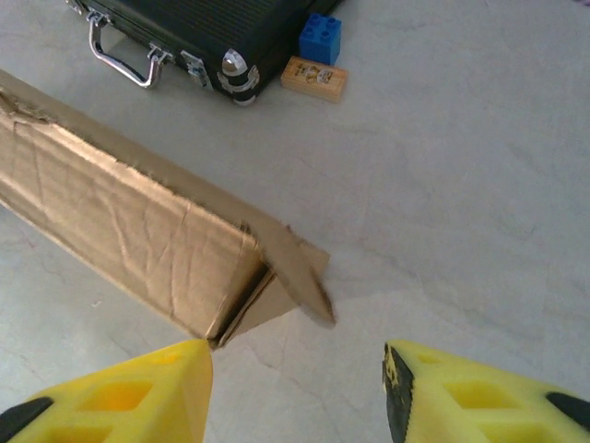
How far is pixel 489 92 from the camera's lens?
13.58 inches

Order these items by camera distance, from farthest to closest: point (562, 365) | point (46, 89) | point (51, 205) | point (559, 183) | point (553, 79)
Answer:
point (46, 89)
point (553, 79)
point (559, 183)
point (562, 365)
point (51, 205)

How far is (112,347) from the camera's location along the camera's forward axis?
29.8 centimetres

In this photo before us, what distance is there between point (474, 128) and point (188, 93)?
283 mm

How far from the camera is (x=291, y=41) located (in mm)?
344

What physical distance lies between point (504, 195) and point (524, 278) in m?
0.07

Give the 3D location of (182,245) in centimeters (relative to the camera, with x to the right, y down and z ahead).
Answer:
(-4.3, 0.9, 14.5)

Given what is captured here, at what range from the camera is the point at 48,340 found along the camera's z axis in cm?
30.4

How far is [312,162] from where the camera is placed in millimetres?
337

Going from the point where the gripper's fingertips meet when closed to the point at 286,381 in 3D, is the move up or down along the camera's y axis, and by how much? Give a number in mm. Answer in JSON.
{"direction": "down", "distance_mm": 87}

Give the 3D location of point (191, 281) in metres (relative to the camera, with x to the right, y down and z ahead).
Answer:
(-0.039, 0.023, 0.144)

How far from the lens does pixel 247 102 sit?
349 millimetres

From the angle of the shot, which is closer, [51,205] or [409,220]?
[51,205]

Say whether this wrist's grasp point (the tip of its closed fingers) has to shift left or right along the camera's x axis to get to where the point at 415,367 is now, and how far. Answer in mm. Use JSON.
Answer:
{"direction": "right", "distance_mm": 24}

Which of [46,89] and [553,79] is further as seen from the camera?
[46,89]

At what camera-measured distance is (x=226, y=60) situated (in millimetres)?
303

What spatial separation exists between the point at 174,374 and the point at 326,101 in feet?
1.07

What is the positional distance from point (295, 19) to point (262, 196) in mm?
165

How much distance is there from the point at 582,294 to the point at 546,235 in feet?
0.17

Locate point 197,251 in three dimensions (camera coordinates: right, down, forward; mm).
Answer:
(-37, 11, 143)

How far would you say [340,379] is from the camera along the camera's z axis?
0.28 meters

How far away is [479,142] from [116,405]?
348 millimetres

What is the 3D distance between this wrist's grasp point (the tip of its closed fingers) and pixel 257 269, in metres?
0.05

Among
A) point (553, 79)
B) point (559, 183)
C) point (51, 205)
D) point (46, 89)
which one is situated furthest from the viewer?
point (46, 89)

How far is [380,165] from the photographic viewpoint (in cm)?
33.0

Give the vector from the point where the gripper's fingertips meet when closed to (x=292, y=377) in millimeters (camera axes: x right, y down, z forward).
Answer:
(0, 84, 185)

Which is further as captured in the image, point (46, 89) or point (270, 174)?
point (46, 89)
